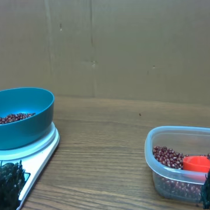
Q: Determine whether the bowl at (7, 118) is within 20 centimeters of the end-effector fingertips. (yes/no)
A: no
